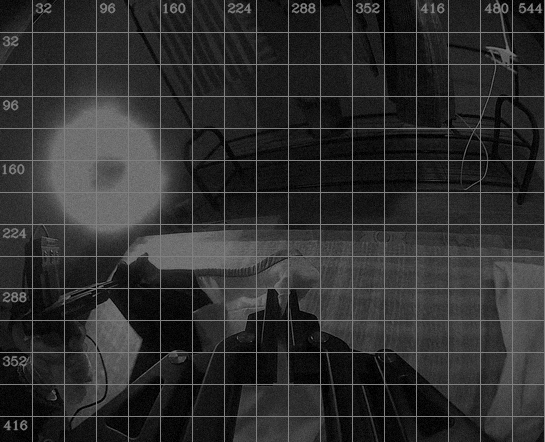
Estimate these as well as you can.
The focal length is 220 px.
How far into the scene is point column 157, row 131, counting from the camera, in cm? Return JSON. {"answer_cm": 150.4}
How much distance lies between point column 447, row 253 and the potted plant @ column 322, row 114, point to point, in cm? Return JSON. {"answer_cm": 65.0}
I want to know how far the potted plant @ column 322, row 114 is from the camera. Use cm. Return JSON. {"answer_cm": 69.6}
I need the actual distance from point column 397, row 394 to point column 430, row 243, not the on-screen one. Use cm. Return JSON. {"answer_cm": 24.5}
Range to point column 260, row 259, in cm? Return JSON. {"answer_cm": 31.4}
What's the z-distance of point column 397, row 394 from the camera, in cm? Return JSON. {"answer_cm": 4.0}
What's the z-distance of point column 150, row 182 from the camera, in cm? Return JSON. {"answer_cm": 45.5}
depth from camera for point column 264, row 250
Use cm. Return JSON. {"answer_cm": 32.4}
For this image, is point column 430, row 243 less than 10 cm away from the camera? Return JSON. {"answer": false}
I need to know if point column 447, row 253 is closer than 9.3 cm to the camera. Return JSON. {"answer": false}
